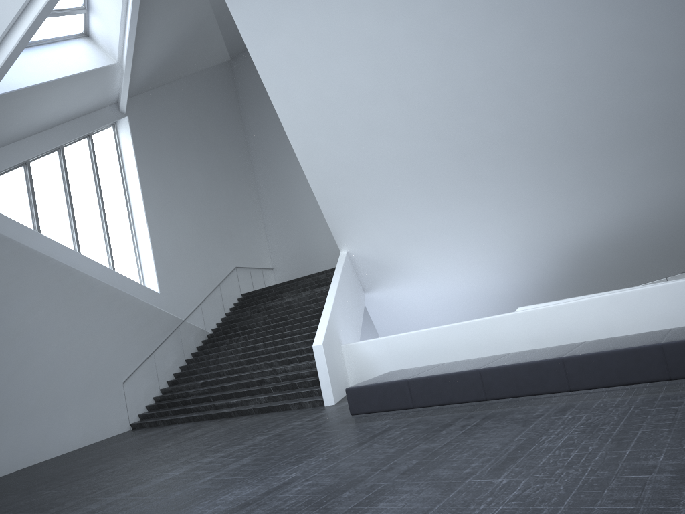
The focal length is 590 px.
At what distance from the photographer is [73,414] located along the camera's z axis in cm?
1427

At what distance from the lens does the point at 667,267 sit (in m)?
13.7

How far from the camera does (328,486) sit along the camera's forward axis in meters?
5.98

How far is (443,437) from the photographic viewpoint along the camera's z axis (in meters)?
7.08

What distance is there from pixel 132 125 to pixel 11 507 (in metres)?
13.5

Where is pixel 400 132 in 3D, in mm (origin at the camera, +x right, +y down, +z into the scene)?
(1286, -2772, 13181)

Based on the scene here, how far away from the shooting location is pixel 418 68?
38.0ft

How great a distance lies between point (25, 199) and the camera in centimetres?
1524

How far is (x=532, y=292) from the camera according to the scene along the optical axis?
16.4 metres

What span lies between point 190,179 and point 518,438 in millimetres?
18029

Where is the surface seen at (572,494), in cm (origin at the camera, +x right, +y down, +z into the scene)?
(168, 174, 434)

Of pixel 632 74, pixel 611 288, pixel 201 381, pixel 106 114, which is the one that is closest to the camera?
pixel 632 74

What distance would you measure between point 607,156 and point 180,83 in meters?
16.7

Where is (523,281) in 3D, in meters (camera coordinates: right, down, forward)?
(4.92, 0.66, 16.13)

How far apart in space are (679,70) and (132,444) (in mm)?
12637

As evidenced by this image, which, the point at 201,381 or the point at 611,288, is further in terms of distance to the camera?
the point at 201,381

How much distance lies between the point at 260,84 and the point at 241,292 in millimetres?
9794

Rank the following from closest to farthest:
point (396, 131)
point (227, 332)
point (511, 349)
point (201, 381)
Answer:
point (511, 349)
point (396, 131)
point (201, 381)
point (227, 332)

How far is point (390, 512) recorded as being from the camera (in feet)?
15.7

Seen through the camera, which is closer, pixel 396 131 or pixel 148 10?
pixel 396 131

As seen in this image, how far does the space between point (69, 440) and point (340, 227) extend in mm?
8803

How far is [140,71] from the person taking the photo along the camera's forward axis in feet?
60.3

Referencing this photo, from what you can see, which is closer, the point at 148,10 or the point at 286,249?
the point at 148,10
